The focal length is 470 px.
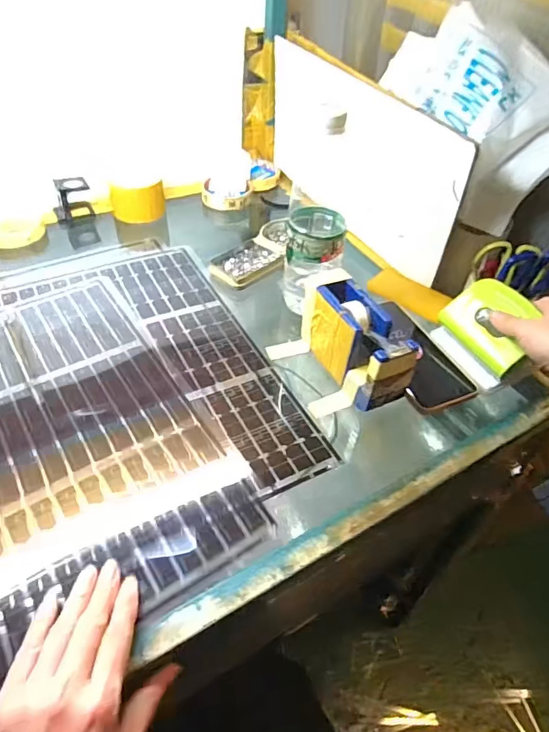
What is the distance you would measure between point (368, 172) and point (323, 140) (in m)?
0.115

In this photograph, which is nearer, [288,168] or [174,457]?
[174,457]

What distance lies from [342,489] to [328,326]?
0.719 ft

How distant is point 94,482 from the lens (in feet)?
1.306

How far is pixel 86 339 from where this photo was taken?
0.519 meters

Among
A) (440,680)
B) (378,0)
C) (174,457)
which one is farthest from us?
(440,680)

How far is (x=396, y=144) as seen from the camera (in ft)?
1.953

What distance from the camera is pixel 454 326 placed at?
523 millimetres

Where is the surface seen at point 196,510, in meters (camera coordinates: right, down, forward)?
(-0.064, 0.118, 0.385)

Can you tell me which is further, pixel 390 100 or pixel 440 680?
pixel 440 680

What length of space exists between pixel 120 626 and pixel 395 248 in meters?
0.551

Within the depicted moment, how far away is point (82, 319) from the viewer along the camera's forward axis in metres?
0.541

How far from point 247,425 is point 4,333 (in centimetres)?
29.6

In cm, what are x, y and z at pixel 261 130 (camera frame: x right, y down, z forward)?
(-2.3, -41.7, 83.1)

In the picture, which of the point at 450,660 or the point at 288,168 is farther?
the point at 450,660

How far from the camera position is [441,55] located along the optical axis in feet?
1.782

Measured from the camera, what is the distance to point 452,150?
51.5cm

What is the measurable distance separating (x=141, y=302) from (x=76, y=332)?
3.28 inches

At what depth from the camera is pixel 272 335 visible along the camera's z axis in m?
0.652

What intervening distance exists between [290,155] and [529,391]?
1.786ft

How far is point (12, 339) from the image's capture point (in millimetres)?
515

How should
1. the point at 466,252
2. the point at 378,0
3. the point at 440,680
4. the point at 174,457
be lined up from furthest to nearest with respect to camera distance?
the point at 440,680 → the point at 378,0 → the point at 466,252 → the point at 174,457

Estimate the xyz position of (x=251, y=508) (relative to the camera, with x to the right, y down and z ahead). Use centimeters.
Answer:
(-1.9, 11.8, 39.0)
